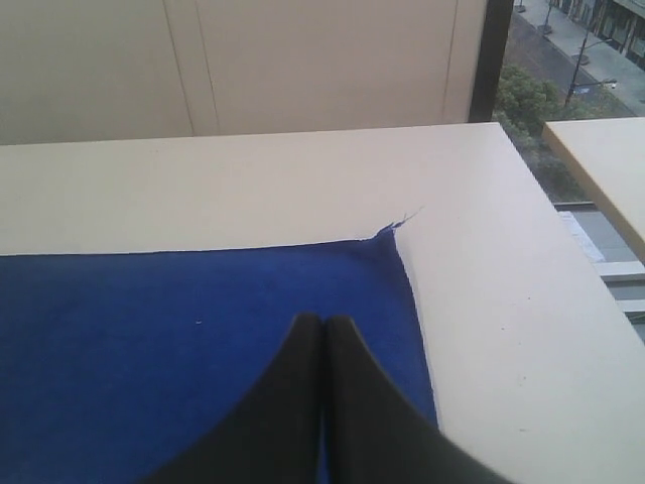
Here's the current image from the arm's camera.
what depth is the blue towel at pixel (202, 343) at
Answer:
That's 17.6 in.
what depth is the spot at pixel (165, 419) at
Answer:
That's 15.4 in.
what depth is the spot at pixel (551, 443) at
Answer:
That's 14.4 in.
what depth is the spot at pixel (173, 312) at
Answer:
That's 18.8 in.
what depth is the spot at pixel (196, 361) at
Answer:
That's 17.0 in.
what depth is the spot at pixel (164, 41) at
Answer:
That's 40.0 in.
